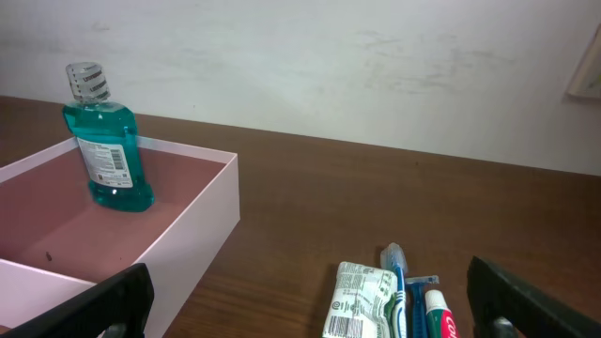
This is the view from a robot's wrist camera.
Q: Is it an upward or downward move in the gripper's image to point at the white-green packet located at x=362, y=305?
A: Go down.
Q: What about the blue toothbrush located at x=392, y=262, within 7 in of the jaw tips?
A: no
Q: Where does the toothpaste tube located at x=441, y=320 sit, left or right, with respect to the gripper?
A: From what I can see, right.
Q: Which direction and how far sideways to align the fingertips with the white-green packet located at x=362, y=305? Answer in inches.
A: I'd say 2.0 in to the right.
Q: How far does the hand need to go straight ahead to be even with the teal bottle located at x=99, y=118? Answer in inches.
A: Around 9.1 in forward.
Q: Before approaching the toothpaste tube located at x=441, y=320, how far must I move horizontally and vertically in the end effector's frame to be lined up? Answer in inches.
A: It's 4.7 in to the right and 5.9 in down in the gripper's frame.
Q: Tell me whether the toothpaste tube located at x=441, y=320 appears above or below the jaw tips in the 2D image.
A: The toothpaste tube located at x=441, y=320 appears below the jaw tips in the 2D image.
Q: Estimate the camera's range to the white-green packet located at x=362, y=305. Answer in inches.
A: Approximately 9.7 in.
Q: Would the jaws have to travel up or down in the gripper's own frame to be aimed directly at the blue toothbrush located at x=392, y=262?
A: For pointing at the blue toothbrush located at x=392, y=262, the required vertical shift in gripper coordinates is down.
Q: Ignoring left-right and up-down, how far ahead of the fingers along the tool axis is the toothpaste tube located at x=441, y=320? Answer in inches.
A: 4.2 in along the approach axis.
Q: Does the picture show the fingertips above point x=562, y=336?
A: Yes.
